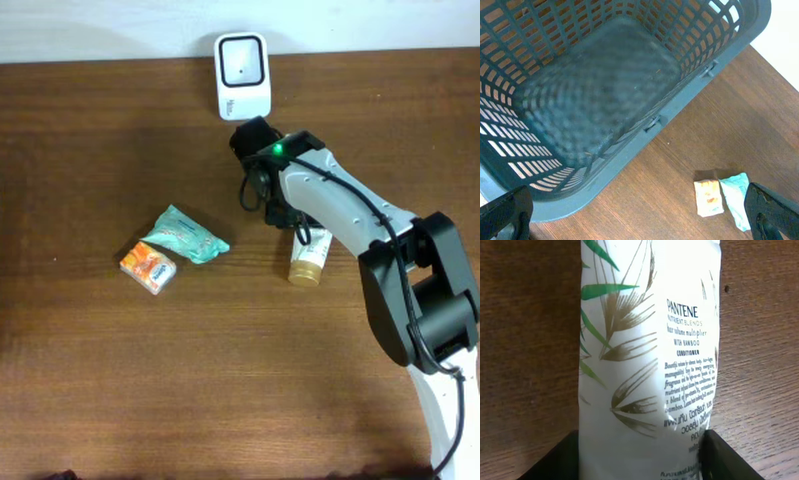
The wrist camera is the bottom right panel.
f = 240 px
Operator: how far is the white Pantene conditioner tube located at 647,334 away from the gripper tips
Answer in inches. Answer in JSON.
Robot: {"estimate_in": 1.9}
